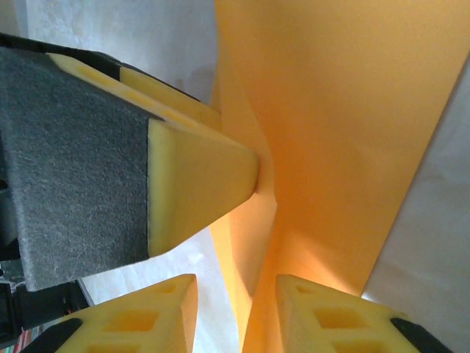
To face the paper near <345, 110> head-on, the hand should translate 0.04 metres right and 0.05 metres up.
